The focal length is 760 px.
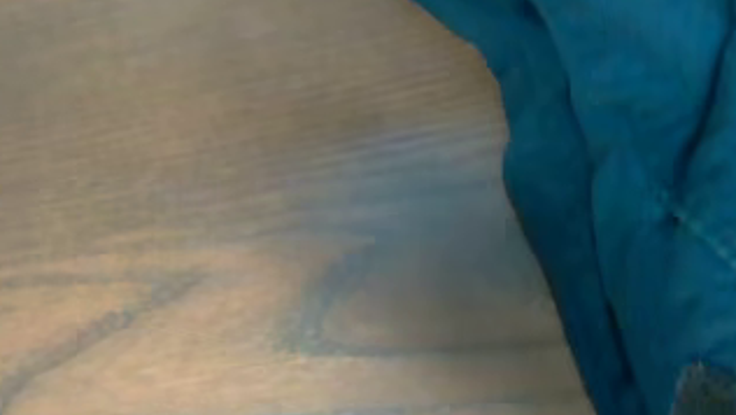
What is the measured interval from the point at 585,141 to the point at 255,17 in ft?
0.57

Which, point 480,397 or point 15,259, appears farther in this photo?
point 15,259

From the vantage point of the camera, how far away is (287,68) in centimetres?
36.7

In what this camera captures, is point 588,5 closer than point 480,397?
No

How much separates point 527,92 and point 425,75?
0.174 ft

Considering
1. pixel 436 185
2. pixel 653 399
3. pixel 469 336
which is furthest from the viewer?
pixel 436 185

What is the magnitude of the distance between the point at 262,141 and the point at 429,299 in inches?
4.20

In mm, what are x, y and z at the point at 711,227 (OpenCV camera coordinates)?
(123, 6, 287)

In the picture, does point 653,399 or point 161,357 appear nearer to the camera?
point 653,399

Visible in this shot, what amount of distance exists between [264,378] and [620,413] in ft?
0.45

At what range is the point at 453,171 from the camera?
0.34m

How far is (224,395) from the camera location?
0.31m

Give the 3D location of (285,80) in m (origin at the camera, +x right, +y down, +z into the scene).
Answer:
(-0.041, -0.062, 0.364)

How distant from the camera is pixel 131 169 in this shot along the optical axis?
1.155 ft

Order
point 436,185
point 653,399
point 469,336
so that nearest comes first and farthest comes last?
point 653,399, point 469,336, point 436,185

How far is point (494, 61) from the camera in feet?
1.12

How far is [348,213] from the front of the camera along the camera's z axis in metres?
0.34

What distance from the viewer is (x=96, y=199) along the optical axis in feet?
1.14

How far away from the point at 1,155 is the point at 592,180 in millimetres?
277

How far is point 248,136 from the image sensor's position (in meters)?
0.35

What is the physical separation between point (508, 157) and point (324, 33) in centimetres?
11.2

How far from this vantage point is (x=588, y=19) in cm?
33.7

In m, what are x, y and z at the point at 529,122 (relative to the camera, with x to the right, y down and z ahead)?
(0.068, -0.037, 0.327)
